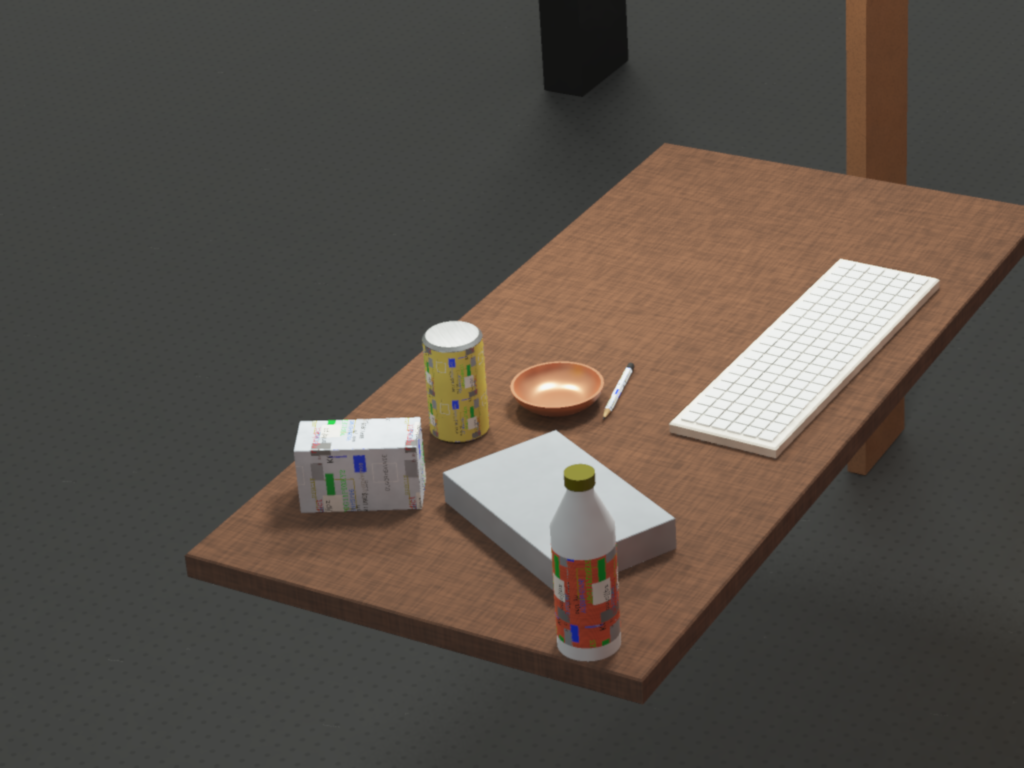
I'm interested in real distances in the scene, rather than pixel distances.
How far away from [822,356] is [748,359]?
84 millimetres

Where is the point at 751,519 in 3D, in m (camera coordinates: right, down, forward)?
(0.249, 0.141, 2.845)

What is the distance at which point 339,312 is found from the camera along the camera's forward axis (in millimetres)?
4997

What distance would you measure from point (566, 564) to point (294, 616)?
1607 millimetres

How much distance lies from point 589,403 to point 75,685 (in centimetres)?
129.6

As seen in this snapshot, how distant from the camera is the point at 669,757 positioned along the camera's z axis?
12.415 ft

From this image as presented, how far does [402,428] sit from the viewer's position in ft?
9.514

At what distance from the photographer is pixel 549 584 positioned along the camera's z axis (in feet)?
9.037

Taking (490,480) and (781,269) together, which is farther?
(781,269)

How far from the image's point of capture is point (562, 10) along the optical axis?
5699mm

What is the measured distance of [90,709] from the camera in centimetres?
396.8

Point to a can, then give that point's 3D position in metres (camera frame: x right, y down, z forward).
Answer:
(456, 382), at (-0.060, -0.002, 2.974)

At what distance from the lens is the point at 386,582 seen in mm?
2784

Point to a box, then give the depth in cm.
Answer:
(360, 465), 287.8 cm

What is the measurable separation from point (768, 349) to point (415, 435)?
47.2 centimetres

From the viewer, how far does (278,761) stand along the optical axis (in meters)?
3.832

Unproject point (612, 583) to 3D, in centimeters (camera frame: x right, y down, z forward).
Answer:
(9.6, 19.0, 261.4)

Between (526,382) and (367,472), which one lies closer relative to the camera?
(367,472)
